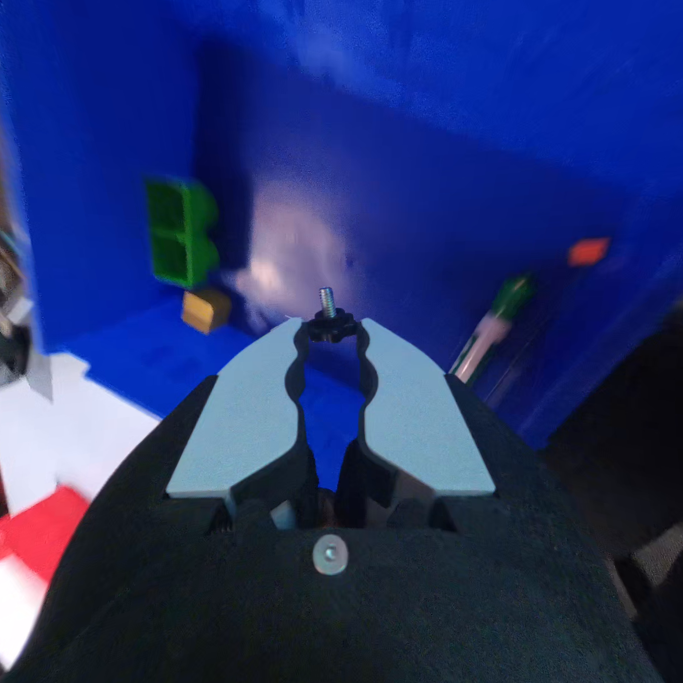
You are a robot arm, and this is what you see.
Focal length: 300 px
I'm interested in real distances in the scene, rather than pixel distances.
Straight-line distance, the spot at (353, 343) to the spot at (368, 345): 12.8 centimeters.
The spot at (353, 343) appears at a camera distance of 23.6 centimeters.
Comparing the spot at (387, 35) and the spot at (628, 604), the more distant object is the spot at (628, 604).
